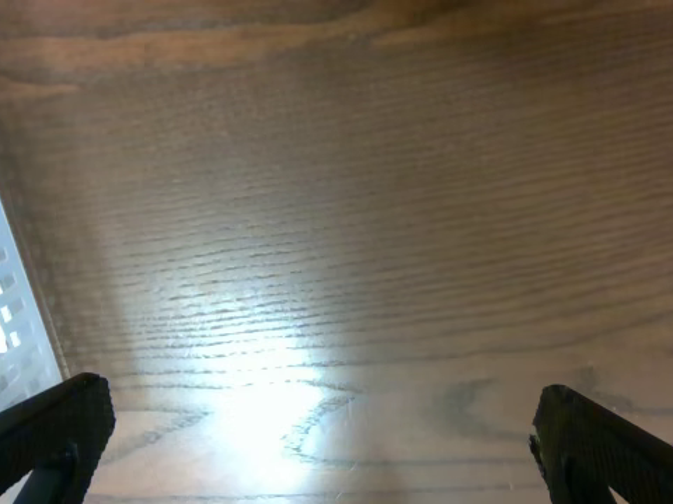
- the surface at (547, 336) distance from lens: 252 mm
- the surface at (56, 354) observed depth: 247 mm
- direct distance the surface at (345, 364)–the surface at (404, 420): 50 mm
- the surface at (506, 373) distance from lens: 257 mm
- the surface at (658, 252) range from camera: 240 mm
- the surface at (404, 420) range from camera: 265 mm
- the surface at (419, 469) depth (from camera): 275 mm
